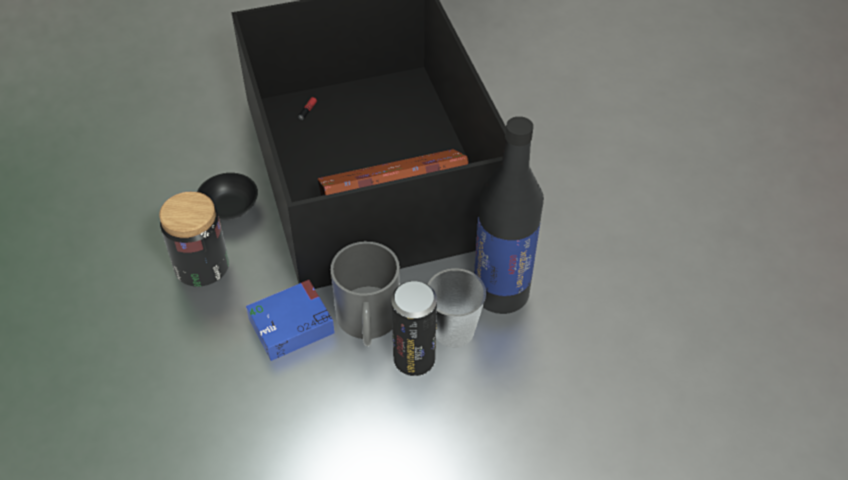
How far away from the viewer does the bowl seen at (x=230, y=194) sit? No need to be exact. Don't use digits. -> one hundred thirty-seven centimetres
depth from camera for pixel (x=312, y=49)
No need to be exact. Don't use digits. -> one hundred forty-seven centimetres
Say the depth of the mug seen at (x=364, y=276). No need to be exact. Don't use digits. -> one hundred twenty-five centimetres
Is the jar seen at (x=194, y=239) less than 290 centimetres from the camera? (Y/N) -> Y
